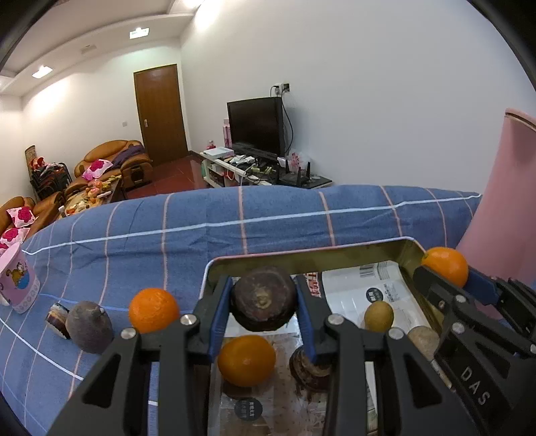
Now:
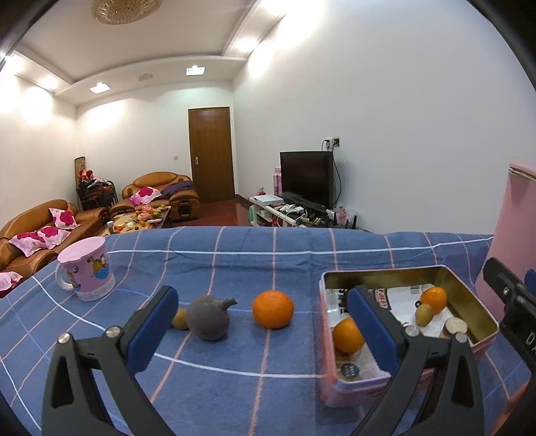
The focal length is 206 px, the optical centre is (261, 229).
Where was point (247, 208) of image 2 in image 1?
[200, 163]
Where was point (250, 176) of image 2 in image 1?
[201, 131]
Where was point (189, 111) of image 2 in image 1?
[135, 74]
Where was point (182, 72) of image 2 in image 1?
[125, 37]
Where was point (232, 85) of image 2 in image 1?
[179, 41]
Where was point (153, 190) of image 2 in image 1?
[104, 162]
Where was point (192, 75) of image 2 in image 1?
[136, 38]
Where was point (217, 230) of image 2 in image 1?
[111, 209]
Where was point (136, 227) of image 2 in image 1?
[87, 206]
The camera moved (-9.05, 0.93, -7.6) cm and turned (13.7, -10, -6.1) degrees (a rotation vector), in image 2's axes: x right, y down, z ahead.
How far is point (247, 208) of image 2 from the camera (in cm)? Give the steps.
In image 1: (200, 163)
Lens distortion: small
Without the rotation = (200, 163) rotated by (-13.7, 10, 6.1) degrees = (244, 212)
Parallax in y = 212 - 208 = 4 px, too small to triangulate
Estimated depth ≈ 382.3 cm
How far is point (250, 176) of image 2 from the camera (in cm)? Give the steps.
In image 1: (201, 131)
Lens distortion: too large to triangulate
Estimated depth ≈ 354.4 cm
